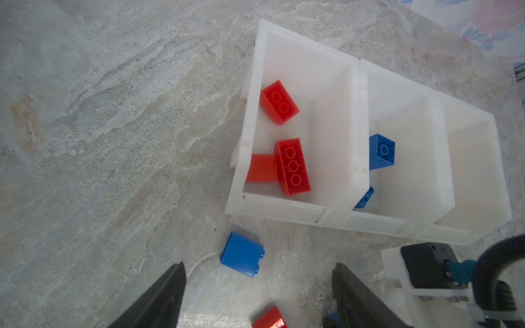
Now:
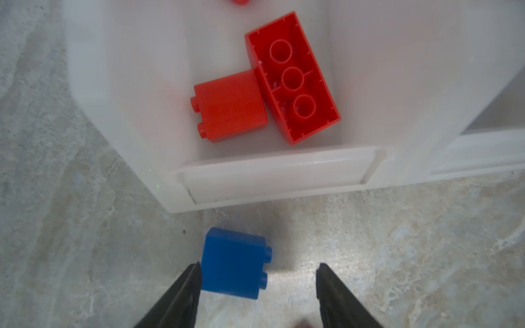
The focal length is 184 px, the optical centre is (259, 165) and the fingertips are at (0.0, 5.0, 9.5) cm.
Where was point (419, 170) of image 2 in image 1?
[339, 222]
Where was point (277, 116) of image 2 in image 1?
[281, 180]
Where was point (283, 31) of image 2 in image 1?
[293, 144]
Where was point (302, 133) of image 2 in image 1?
[293, 192]
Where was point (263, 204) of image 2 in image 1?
[265, 223]
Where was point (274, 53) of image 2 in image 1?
[287, 152]
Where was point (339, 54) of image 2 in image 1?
[314, 160]
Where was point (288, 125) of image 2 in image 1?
[288, 186]
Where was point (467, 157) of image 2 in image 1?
[357, 221]
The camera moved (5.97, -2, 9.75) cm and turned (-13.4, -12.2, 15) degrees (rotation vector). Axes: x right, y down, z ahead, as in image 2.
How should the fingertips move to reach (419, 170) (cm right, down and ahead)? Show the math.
Match in image 1: (339, 222)
Lens distortion: small
Without the rotation = (339, 222) rotated by (13.4, 12.2, -15) degrees = (395, 152)
Shift in x = 395 - 419 = -24 px
Pixels from centre = 395 - 259 = 136 px
Depth = (focal length · move right - pixels from centre · move ahead) / shift = (184 · 5.97 - 136 · 9.75) / (-24) = (1098.48 - 1326) / (-24) = -227.52 / (-24) = 9.5 cm
Right of the camera = (x - centre x) · depth / focal length = (419 - 259) · 9.5 / 184 = 8.3 cm
Down from the camera = (y - centre y) · depth / focal length = (170 - 165) · 9.5 / 184 = 0.3 cm
Offset = (right, down, depth) - fingertips = (8.3, 0.3, 9.5) - (0.0, 5.0, 9.5) = (8.3, -4.7, 0.0) cm
Between the fingers? no
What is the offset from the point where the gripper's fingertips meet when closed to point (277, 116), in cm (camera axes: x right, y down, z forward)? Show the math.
Match in image 1: (281, 180)
Lens distortion: small
Without the rotation = (281, 180) rotated by (13.4, 12.2, -15) degrees = (320, 125)
Shift in x = 320 - 277 = 43 px
Pixels from centre = 320 - 259 = 61 px
Depth = (focal length · move right - pixels from centre · move ahead) / shift = (184 · 5.97 - 61 · 9.75) / 43 = (1098.48 - 594.75) / 43 = 503.73 / 43 = 11.7 cm
Right of the camera ≈ 1.1 cm
Down from the camera ≈ -2.9 cm
Offset = (right, down, depth) - fingertips = (1.1, -2.9, 11.7) - (0.0, 5.0, 9.5) = (1.1, -7.9, 2.2) cm
Between the fingers? no
